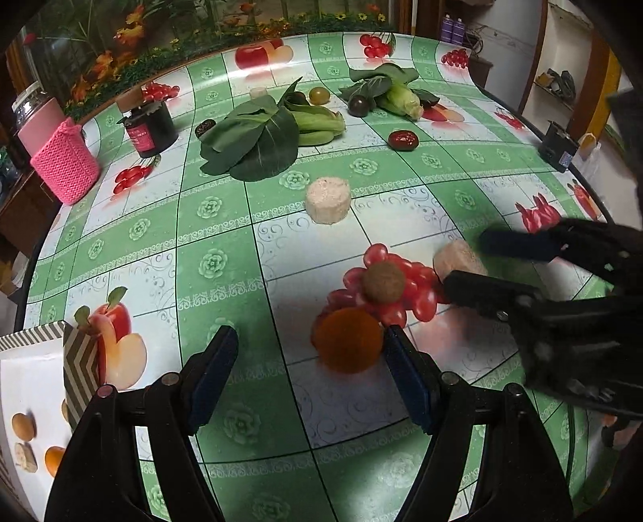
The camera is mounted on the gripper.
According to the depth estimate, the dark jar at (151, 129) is 20.5 centimeters from the camera.
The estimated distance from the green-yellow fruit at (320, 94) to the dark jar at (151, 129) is 20.0 centimeters.
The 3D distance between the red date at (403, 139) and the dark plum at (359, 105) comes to 7.8 centimeters.
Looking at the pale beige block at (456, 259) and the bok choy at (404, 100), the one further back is the bok choy.
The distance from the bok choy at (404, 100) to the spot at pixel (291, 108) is 12.6 centimeters.
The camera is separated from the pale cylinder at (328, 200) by 14.5 centimeters.
